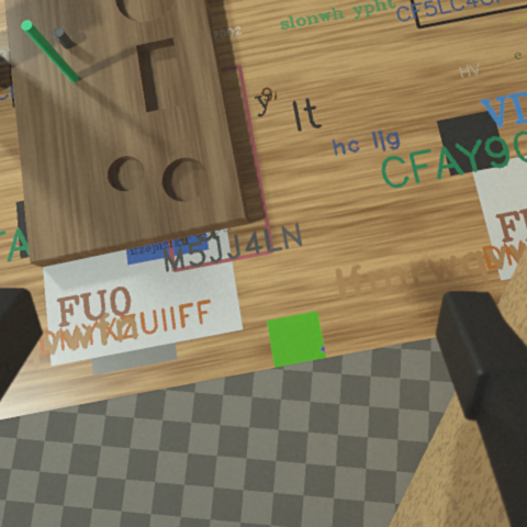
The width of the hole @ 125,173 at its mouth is 0.6 in.
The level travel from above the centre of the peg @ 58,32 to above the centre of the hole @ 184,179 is 3.5 in.
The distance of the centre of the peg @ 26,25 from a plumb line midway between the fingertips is 6.0 in.
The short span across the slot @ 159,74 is 0.7 in.
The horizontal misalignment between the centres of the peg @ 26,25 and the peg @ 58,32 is 0.7 in.
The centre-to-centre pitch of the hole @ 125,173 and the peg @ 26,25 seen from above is 2.1 in.
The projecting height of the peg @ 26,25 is 1.5 in.
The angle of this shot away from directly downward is 13 deg.
